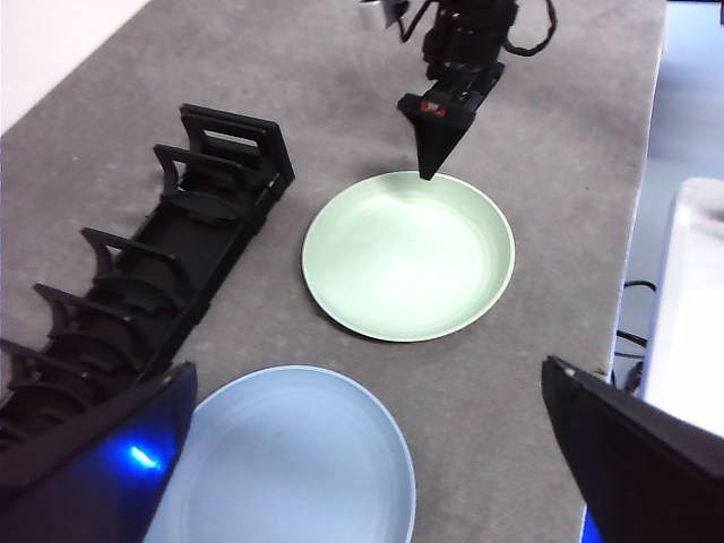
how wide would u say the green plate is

203 millimetres

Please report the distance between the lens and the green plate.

512 millimetres

